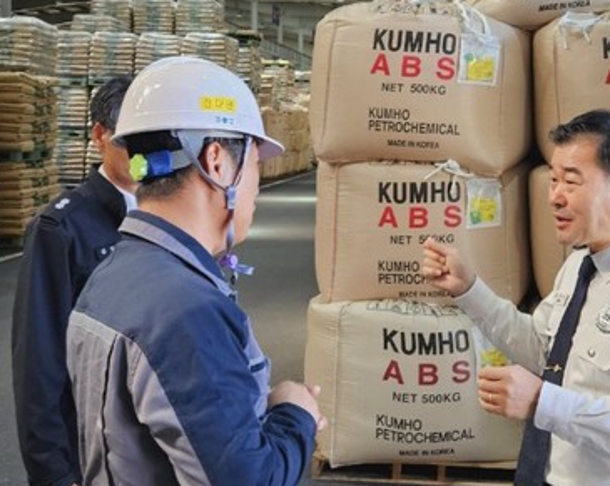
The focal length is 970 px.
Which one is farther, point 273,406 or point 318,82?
point 318,82

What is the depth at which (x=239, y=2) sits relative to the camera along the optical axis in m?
31.9

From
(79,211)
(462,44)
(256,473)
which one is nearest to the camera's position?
(256,473)

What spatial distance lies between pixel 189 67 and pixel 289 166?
76.2 ft

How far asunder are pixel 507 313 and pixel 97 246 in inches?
37.9

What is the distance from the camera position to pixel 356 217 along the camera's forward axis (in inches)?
155

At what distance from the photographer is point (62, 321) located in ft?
7.10

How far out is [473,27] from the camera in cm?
381

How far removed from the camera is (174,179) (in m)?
1.42

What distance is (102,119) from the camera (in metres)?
2.32

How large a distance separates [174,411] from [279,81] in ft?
68.5

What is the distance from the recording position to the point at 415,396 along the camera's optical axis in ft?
12.8

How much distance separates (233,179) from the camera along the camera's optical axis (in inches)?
56.8

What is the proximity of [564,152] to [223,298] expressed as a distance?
0.89 metres

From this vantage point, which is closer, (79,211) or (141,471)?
(141,471)

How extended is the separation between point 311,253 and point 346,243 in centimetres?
685

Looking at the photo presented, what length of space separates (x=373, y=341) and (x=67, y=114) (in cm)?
1059

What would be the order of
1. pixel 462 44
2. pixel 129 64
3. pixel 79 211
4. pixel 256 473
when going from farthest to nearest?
pixel 129 64 > pixel 462 44 > pixel 79 211 > pixel 256 473

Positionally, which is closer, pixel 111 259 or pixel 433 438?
pixel 111 259

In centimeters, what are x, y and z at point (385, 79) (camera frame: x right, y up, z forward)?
(32, 64, 382)

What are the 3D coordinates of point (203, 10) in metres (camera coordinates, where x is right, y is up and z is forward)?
(-1.58, 3.60, 15.32)

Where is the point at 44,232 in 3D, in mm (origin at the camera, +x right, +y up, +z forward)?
(-572, 22, 2181)

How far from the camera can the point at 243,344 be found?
137 cm
